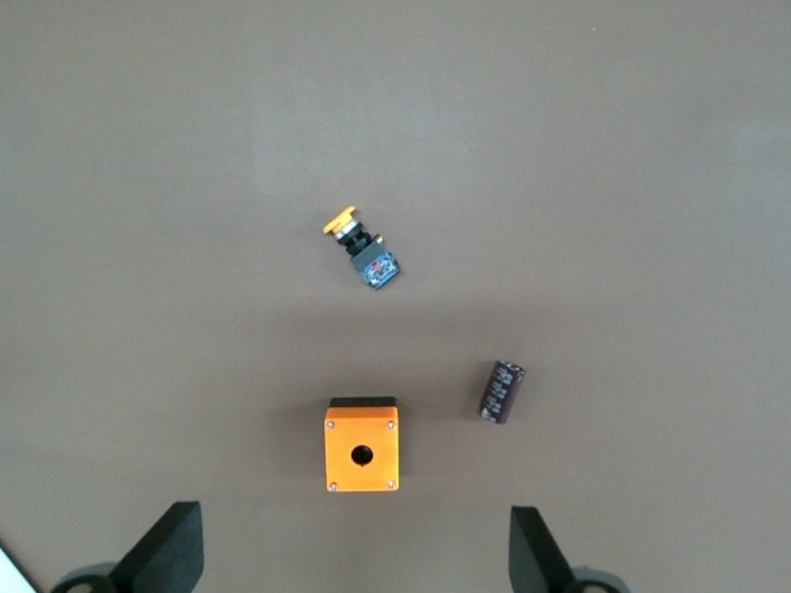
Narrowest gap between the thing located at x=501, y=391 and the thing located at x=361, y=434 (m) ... 0.091
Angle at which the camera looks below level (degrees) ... 81
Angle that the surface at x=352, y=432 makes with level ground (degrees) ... 9
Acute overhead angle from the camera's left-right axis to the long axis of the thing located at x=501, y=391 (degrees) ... 73
